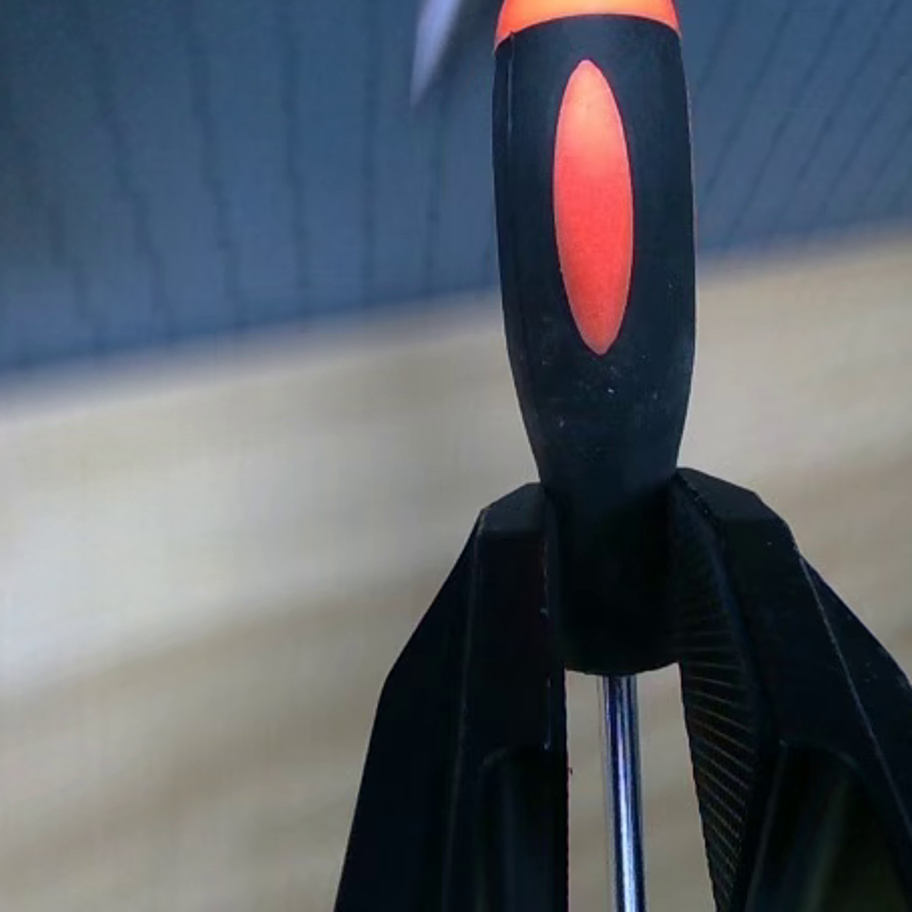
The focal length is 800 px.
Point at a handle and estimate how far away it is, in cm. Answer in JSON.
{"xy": [595, 292], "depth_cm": 8.9}
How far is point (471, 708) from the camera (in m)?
0.06
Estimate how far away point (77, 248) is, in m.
0.26
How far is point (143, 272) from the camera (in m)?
0.28
